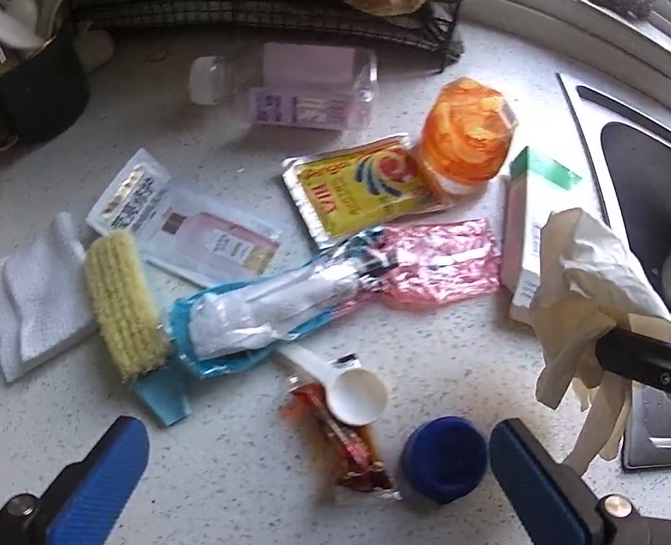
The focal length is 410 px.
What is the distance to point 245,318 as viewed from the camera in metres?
0.189

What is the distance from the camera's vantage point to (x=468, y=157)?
0.800ft

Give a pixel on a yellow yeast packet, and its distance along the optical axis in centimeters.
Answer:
(363, 182), 26.0 centimeters

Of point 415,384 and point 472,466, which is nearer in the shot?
point 472,466

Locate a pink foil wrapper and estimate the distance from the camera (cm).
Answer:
[435, 261], 23.1 cm

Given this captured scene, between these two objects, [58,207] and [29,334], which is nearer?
[29,334]

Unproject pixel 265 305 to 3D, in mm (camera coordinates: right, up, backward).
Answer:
(-34, -16, -193)

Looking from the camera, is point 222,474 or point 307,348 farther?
point 307,348

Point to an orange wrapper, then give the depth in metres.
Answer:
(468, 136), 0.233 metres

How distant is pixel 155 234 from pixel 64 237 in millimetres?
64

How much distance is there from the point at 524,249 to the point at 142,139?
28.2 centimetres

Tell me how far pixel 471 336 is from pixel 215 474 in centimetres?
16.2

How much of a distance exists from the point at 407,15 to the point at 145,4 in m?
0.245

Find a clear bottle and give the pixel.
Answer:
[290,87]

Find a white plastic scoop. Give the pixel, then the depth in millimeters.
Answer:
[356, 393], 193 millimeters

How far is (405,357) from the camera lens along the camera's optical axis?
0.709ft

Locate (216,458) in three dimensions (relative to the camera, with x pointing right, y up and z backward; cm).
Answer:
(-6.1, -9.5, -18.4)

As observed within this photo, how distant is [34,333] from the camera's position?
0.188m

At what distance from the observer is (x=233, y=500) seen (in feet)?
0.573

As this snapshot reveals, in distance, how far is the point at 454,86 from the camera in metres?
0.237

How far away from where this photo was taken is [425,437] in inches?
7.13

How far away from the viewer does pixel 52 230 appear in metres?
0.222

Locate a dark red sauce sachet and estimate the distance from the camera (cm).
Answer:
[349, 452], 17.5 cm
